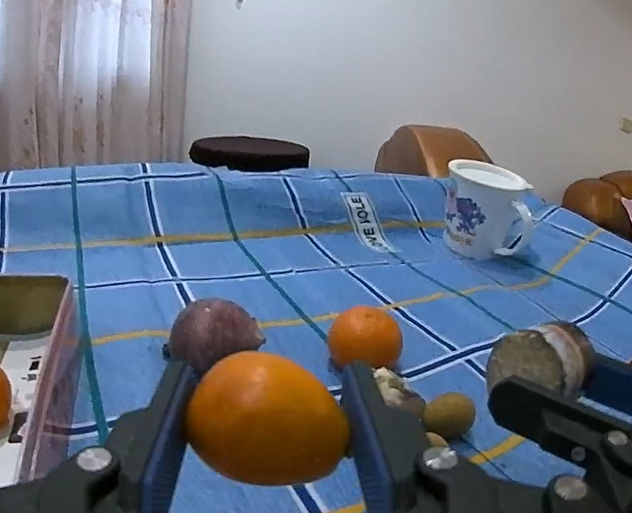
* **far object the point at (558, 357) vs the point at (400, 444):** point at (558, 357)
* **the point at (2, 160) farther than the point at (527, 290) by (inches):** 28
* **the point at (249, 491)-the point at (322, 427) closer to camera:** point at (322, 427)
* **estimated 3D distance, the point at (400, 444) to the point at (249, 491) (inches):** 5
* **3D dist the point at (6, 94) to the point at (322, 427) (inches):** 59
